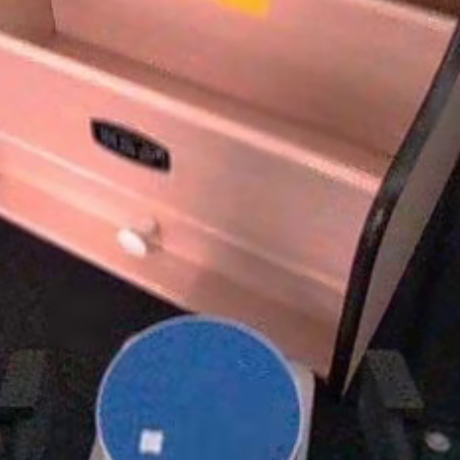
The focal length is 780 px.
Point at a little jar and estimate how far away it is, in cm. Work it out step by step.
Position in the image: (201, 415)
Opposite edges: (95, 428), (308, 448)
Span in pixels = √((308 - 95)² + (448 - 428)²) = 214 px
True span ≈ 5.4 cm
Distance = focal length · true span / span in pixels = 780 · 5.4 / 214 = 19.7 cm
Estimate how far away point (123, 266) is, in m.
0.293
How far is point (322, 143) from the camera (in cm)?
28.1
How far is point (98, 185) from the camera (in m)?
0.287
